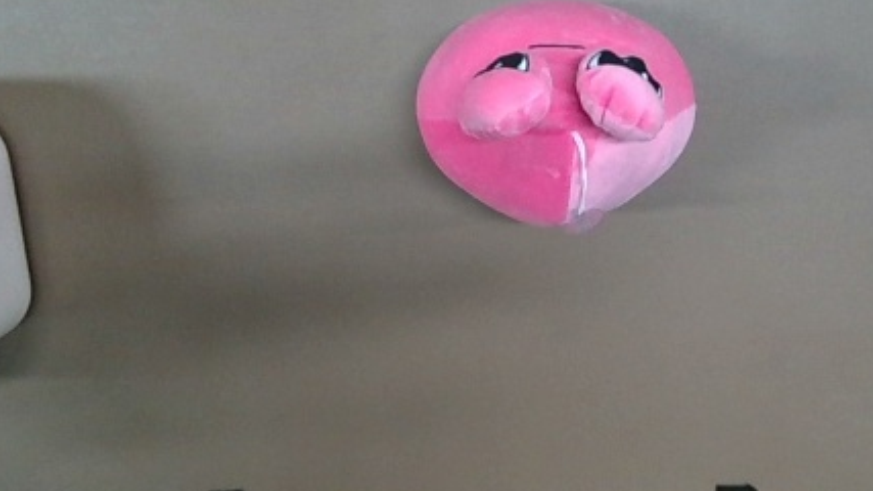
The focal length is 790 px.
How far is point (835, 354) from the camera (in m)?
0.645
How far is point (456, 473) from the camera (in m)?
0.688
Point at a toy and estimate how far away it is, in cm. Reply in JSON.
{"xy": [555, 103], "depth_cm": 45.8}
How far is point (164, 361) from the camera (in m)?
0.677
